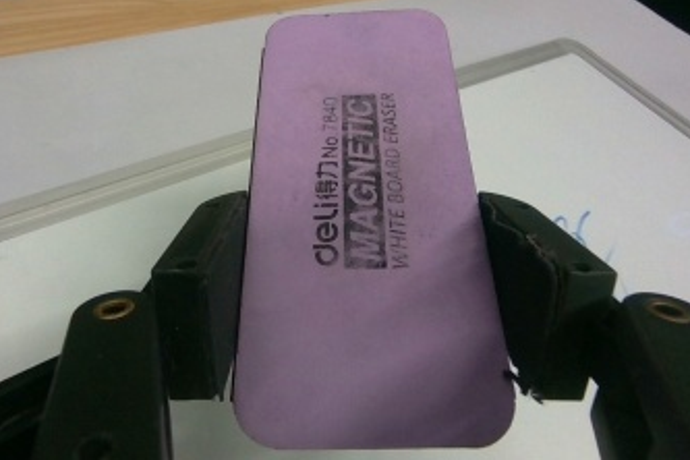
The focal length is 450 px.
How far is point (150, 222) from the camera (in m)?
0.195
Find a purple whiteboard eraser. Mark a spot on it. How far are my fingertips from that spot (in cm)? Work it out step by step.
Where the fingertips would meet: pixel (357, 241), depth: about 11.4 cm
Purple whiteboard eraser: pixel (371, 357), depth: about 8.1 cm
Forward = object depth - fingertip depth = 8.1 - 11.4 = -3.3 cm
Right of the fingertips: about 0.0 cm
Down from the fingertips: about 1.9 cm
Distance = sqrt(forward^2 + right^2 + down^2) = sqrt((-3.3)^2 + 0.0^2 + 1.9^2) = 3.8 cm
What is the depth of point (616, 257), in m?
0.237
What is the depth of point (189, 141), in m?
0.237
